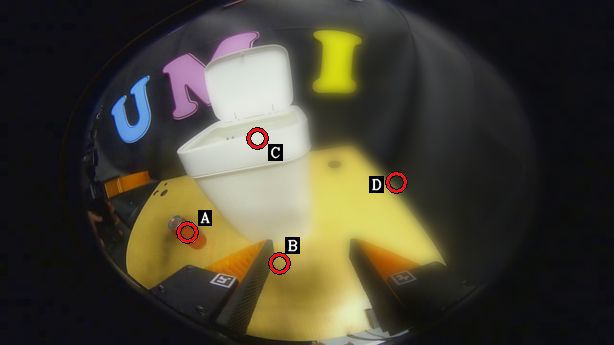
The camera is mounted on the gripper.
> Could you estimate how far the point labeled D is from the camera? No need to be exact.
about 681 millimeters
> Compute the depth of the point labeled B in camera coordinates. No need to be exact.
about 290 millimeters
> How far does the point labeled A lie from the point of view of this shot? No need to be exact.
about 269 millimeters
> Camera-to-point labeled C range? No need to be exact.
about 168 millimeters
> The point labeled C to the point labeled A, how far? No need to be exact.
about 332 millimeters
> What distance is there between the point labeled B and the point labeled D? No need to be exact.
about 668 millimeters
